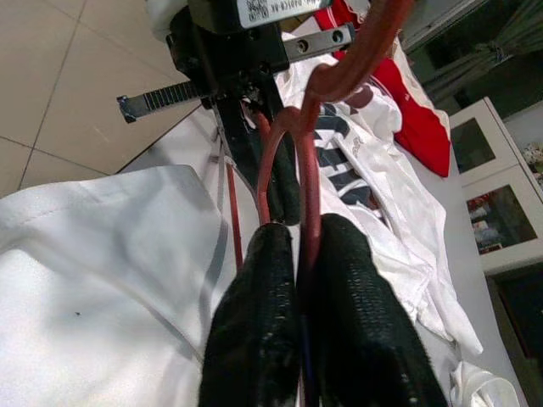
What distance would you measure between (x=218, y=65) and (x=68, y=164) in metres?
0.992

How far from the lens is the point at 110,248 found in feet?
0.557

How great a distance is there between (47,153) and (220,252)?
93.5 centimetres

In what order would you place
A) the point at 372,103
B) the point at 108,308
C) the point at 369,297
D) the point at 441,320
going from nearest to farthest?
the point at 369,297 → the point at 108,308 → the point at 441,320 → the point at 372,103

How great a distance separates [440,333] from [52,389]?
457 mm

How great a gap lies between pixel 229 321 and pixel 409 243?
461mm

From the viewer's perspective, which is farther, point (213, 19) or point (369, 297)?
point (213, 19)

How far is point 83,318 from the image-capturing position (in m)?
0.148

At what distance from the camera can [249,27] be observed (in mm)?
111

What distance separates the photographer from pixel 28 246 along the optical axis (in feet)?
0.481

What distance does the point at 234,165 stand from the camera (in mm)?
181

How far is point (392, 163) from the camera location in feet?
2.025

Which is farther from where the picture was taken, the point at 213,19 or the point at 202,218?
the point at 202,218

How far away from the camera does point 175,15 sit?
0.474ft

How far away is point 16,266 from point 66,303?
24 millimetres

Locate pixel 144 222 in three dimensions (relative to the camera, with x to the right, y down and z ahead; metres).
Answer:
(-0.069, 0.012, 0.188)

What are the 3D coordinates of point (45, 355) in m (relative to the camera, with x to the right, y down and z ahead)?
(-0.087, 0.060, 0.133)

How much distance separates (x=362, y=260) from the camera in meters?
0.071

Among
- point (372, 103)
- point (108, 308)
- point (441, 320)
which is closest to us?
point (108, 308)

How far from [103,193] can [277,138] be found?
0.109 metres

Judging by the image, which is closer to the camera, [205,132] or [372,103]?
[205,132]

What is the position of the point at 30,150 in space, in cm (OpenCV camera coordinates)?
(-64.5, -13.2, 92.3)

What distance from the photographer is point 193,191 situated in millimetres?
226
